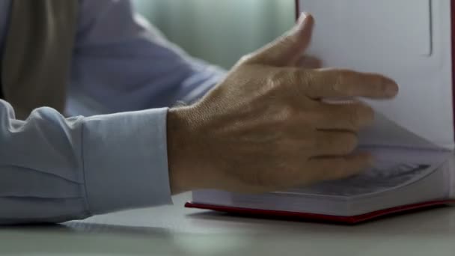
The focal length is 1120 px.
The width of the shirt cuff at [126, 161] is 0.072 metres.
Relative to the camera, the shirt cuff at [126, 161] sits at a depth of 0.936 metres.
